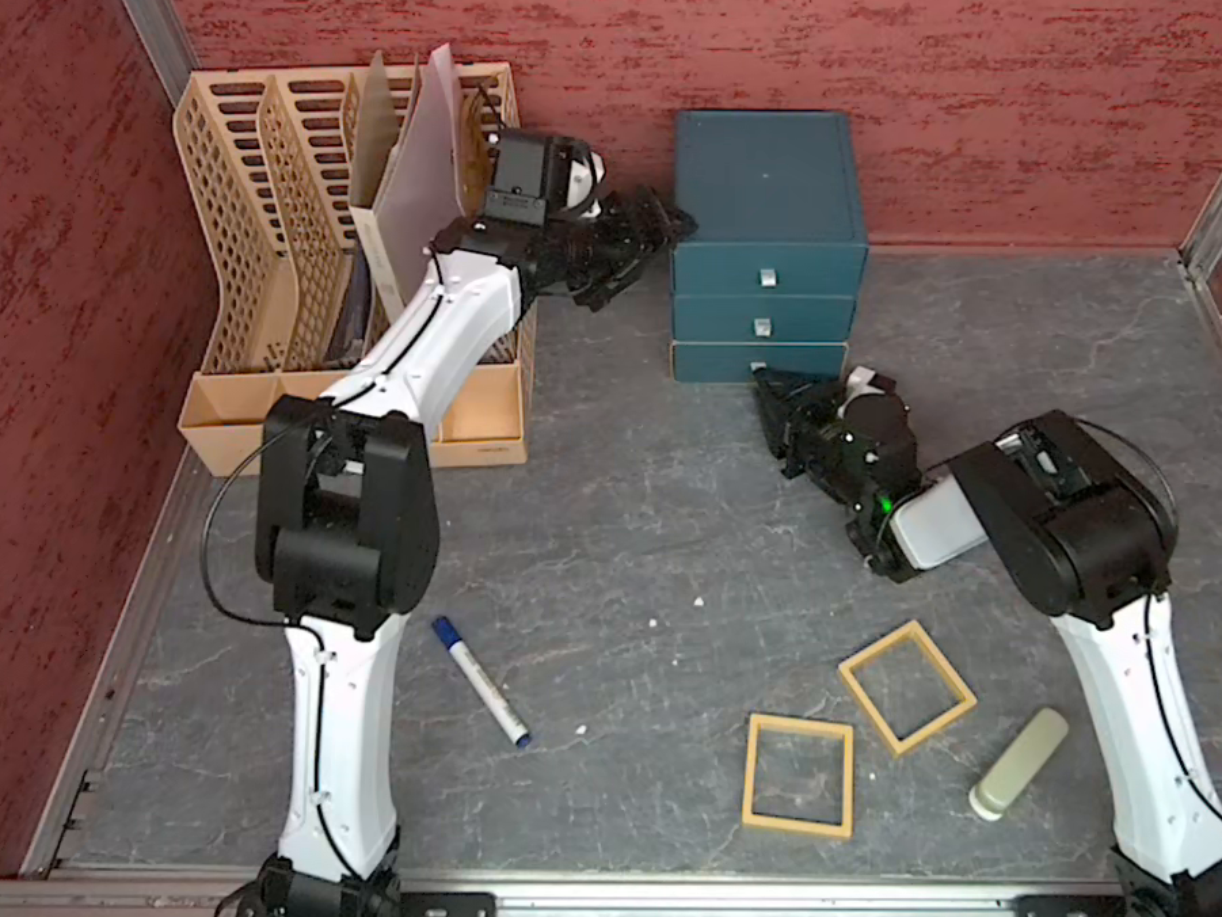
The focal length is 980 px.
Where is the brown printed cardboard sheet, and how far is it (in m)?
(372, 102), 0.987 m
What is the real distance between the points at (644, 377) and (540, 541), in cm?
22.8
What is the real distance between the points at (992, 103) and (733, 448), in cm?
48.6
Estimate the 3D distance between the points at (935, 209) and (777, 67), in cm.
29.4
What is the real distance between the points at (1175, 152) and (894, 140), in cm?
33.8
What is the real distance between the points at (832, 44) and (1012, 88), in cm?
21.5
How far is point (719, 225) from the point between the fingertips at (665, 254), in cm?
6.2
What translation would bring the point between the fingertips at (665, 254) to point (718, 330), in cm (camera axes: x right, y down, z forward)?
5.4, 7.4, 5.3
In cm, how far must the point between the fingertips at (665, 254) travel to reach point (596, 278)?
11.5
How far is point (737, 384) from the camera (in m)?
1.09
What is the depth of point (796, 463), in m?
1.01
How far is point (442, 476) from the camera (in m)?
1.03
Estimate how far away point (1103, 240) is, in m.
1.27
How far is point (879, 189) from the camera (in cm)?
120.2
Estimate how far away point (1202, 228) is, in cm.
123.2
